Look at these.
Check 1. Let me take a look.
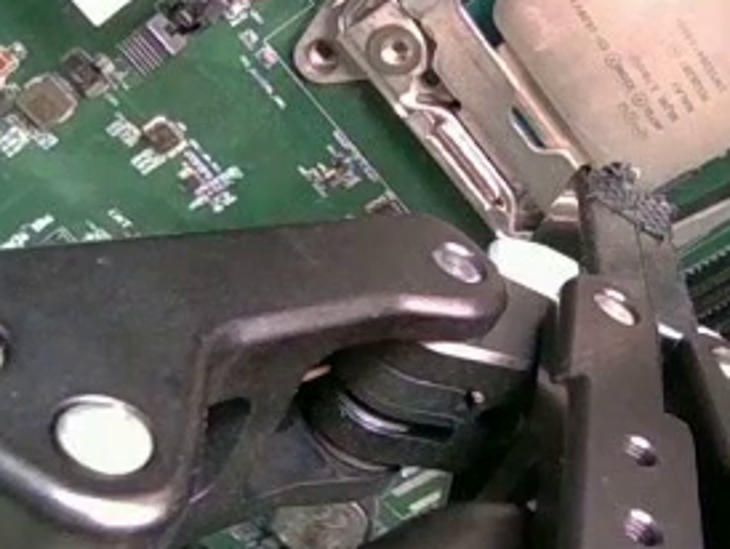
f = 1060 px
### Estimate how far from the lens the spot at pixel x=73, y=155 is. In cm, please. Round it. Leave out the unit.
20

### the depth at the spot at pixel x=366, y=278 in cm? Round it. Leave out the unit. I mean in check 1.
10

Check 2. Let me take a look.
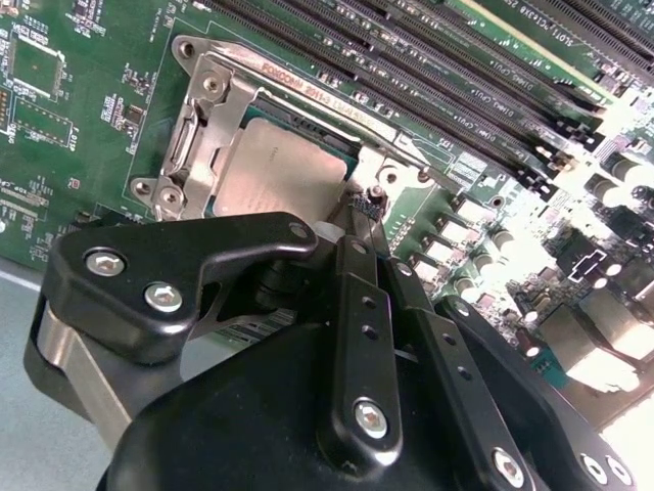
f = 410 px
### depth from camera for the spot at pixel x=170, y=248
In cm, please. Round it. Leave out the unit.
8

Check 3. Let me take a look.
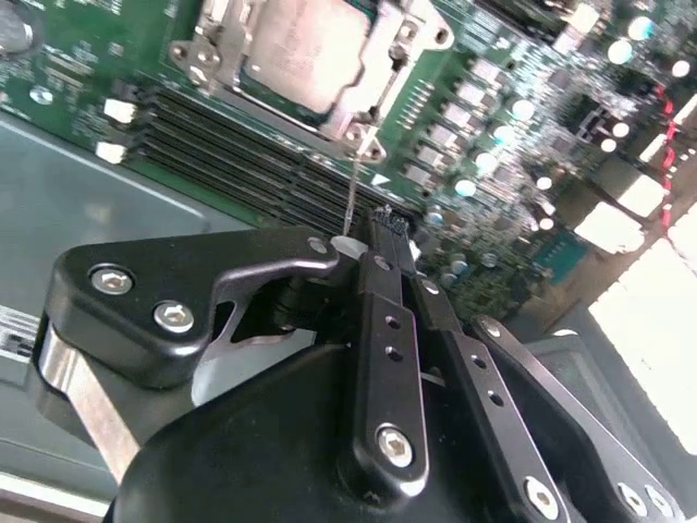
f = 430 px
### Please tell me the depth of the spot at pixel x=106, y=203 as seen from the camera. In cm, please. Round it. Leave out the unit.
19

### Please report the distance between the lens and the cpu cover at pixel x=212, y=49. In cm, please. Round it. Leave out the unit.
18

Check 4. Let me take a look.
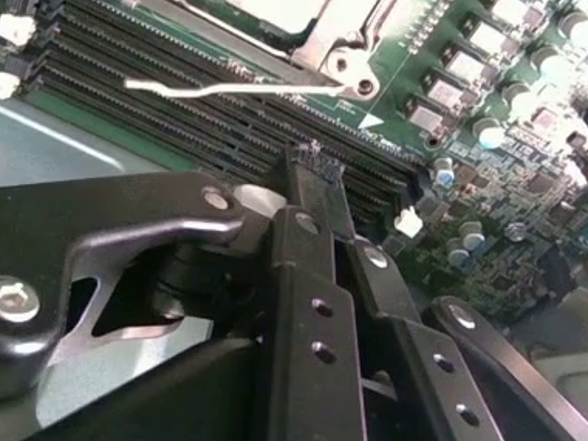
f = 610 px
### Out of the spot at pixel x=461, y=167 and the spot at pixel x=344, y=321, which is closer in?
spot at pixel x=344, y=321

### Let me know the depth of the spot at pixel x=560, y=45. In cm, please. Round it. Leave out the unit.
20

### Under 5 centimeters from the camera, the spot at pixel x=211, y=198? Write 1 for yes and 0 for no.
0

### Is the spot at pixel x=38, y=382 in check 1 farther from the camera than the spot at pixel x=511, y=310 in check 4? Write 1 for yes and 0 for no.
0

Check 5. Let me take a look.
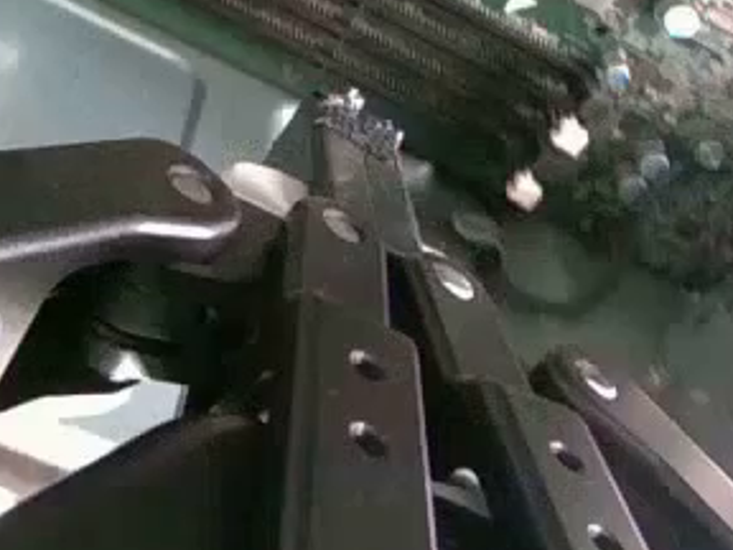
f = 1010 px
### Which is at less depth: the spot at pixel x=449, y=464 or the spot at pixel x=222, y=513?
spot at pixel x=222, y=513

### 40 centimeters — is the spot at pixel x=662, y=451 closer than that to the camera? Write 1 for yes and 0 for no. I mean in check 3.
1

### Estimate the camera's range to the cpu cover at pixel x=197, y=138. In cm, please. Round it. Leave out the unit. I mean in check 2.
14

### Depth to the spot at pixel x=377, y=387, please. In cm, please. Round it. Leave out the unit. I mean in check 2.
7

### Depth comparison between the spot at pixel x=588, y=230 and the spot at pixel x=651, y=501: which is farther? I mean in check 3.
spot at pixel x=588, y=230

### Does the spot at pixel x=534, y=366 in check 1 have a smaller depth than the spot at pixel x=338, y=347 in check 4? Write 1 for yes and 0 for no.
0

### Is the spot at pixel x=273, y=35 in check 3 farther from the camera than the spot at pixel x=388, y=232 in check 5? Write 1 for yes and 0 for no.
1

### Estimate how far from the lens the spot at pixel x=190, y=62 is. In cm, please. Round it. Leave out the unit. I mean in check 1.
18

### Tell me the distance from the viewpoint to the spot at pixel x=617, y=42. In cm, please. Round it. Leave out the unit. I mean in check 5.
18

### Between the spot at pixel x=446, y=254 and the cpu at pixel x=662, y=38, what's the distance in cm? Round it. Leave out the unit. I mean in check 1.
7

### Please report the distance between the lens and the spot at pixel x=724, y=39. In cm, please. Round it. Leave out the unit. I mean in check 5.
18

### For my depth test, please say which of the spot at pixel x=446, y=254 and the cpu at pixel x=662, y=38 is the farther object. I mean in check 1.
cpu at pixel x=662, y=38

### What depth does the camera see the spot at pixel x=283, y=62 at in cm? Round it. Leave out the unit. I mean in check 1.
18

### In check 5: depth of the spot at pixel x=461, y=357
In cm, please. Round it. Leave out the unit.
11

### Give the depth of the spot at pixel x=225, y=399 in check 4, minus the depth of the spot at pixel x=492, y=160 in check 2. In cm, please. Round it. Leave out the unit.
-7

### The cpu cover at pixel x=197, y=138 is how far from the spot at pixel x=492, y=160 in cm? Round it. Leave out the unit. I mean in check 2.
11

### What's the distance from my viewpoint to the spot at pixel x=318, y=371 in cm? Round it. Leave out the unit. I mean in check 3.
8

